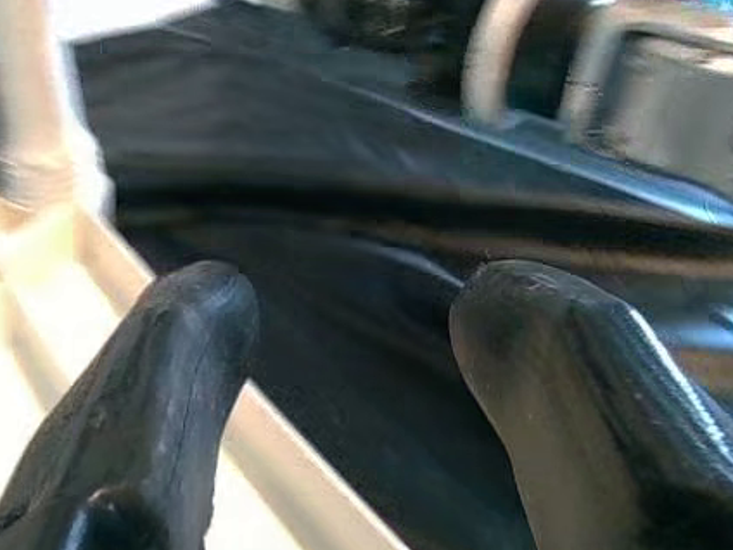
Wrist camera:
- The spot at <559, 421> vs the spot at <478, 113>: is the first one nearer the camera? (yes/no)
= yes
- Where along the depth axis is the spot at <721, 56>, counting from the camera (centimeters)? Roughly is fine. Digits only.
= 22
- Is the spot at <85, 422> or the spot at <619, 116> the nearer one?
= spot at <85, 422>
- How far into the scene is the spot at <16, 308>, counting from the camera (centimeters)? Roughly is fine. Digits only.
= 28
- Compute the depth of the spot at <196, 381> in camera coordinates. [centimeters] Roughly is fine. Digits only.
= 7
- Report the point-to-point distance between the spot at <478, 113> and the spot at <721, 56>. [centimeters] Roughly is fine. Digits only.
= 8
